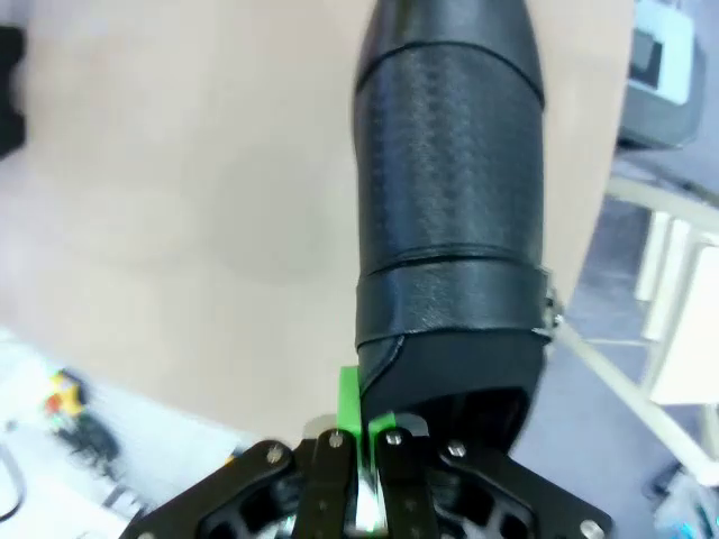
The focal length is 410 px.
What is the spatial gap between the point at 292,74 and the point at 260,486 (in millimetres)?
309

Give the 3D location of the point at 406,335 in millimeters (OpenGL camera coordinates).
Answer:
(13, -16, -110)

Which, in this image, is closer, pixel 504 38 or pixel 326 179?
pixel 504 38

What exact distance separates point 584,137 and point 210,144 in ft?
1.06

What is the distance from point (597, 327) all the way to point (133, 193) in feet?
4.55

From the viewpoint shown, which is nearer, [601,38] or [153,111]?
[601,38]

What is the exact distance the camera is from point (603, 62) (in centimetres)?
24.9

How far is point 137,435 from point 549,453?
4.989 feet

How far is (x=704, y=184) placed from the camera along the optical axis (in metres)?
0.95

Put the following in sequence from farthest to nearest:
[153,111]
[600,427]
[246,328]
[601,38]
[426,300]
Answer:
[600,427] > [246,328] > [153,111] > [601,38] > [426,300]

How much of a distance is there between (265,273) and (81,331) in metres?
0.34

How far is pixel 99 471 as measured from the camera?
922 mm

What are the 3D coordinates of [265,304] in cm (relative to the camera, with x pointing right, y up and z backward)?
(-9.4, -2.7, -40.3)

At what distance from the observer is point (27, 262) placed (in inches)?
18.57

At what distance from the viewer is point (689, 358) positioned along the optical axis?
0.54m

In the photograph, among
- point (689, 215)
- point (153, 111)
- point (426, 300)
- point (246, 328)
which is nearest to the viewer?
point (426, 300)

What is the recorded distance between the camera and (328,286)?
379 millimetres

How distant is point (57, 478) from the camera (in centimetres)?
95.0

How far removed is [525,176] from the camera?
11.7 centimetres

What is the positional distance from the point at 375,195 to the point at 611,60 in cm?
27.4

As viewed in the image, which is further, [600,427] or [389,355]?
[600,427]

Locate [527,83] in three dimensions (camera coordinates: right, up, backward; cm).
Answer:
(5.7, 6.6, -11.9)

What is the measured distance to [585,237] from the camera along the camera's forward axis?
1.017 feet
